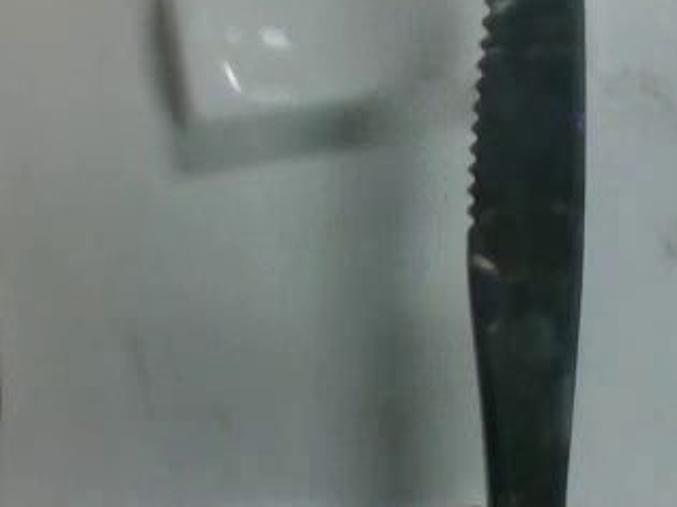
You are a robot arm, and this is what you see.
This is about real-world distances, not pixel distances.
Query: What is the Euclidean distance between point (140, 54) and point (179, 250)? A rough figure will do.
Result: About 36 millimeters
Query: point (529, 308) vs point (179, 250), which is further away
Result: Point (179, 250)
Query: How much distance separates the camera from point (65, 338)? A rough figure will do.
Result: About 233 millimeters
Query: Give me the depth of point (624, 237). A rough figure will do.
Result: About 242 millimeters
Query: distance from camera to point (140, 54)? A rough figure will do.
Result: About 238 millimeters
Query: Find the depth of point (605, 419). A rough figure will do.
Result: About 240 millimeters
Query: What's the range from the camera to point (615, 228)? A rough figure will do.
Result: About 242 millimeters
